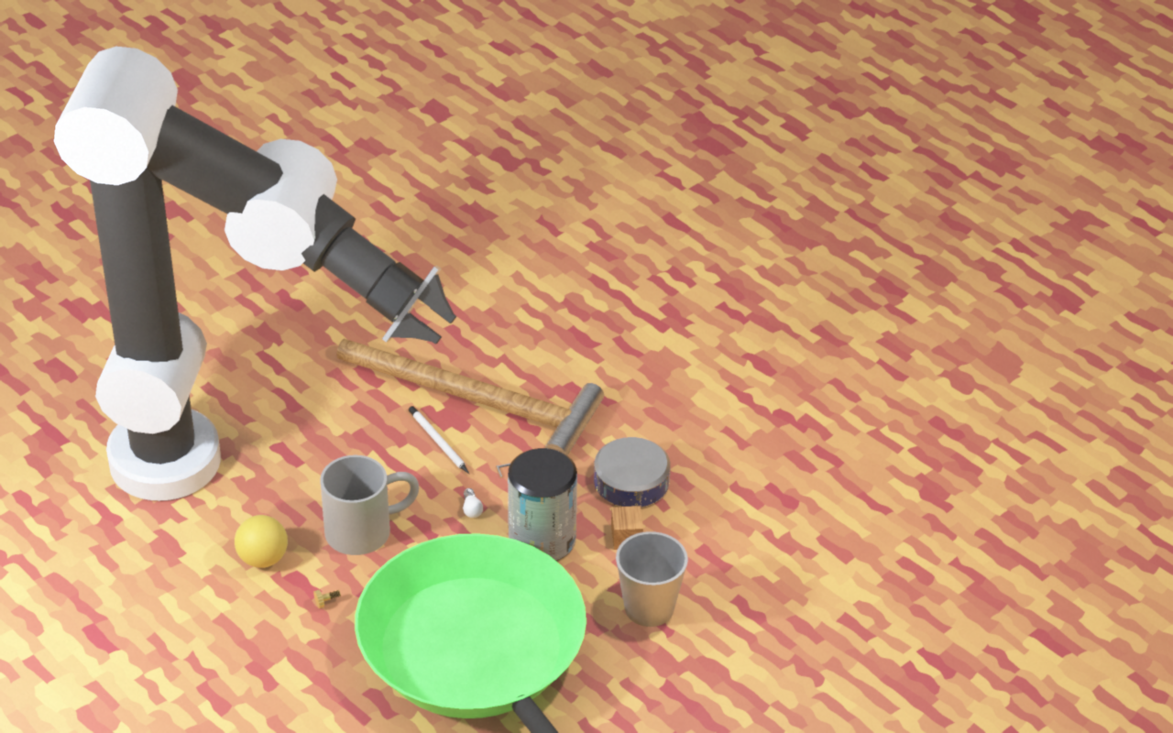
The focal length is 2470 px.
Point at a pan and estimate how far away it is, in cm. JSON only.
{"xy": [472, 626], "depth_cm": 261.1}
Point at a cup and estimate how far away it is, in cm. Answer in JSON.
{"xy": [651, 576], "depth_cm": 264.3}
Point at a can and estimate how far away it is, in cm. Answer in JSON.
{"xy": [631, 472], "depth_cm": 273.8}
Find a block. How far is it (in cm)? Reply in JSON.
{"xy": [625, 523], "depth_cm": 268.5}
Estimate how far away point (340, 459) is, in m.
2.68
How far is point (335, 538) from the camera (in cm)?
267.9
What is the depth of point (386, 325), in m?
2.96
